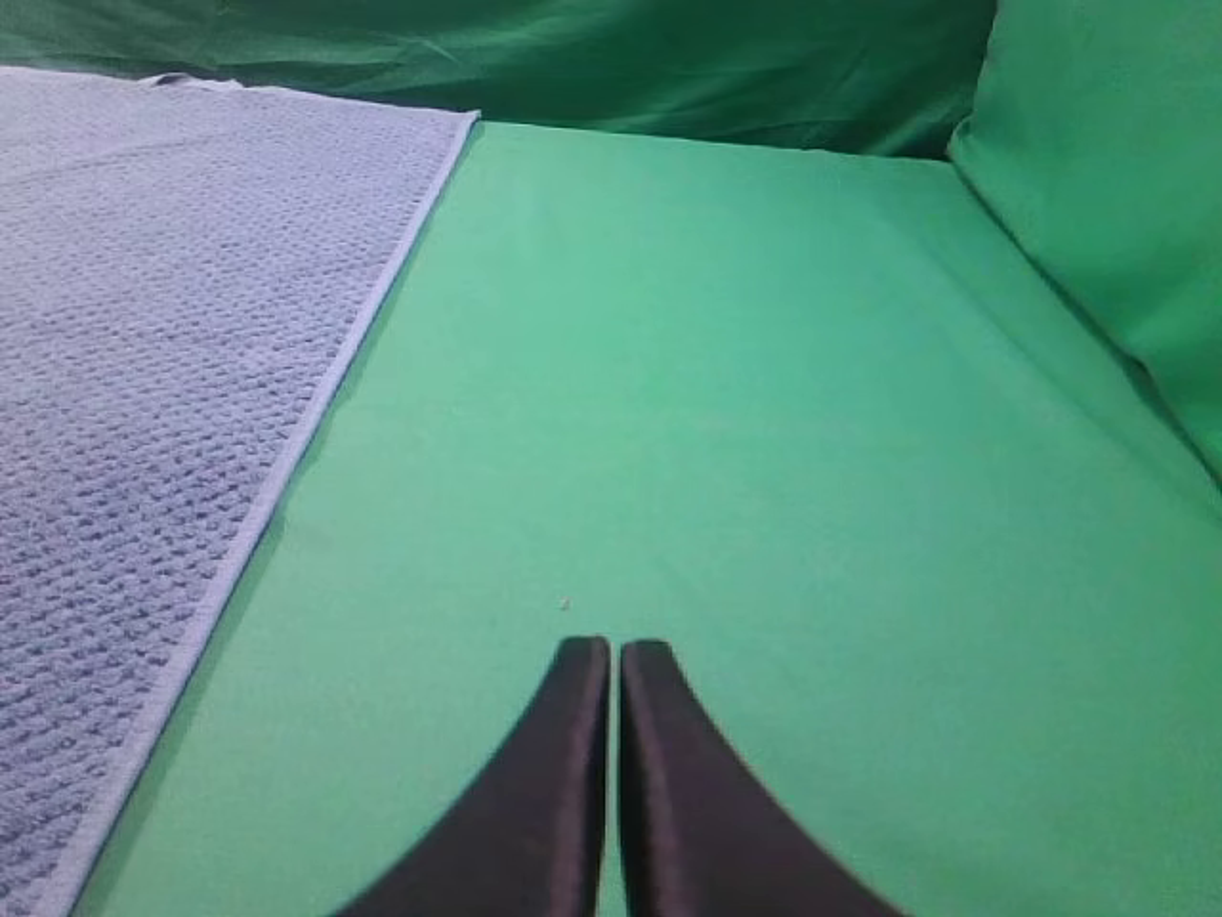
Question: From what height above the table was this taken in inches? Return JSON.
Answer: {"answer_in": 8.9}

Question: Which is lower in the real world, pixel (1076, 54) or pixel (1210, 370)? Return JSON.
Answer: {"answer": "pixel (1210, 370)"}

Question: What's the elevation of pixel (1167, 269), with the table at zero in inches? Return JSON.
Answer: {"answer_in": 2.0}

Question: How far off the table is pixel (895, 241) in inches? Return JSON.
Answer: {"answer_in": 0.0}

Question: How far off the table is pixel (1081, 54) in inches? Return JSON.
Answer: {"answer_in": 4.0}

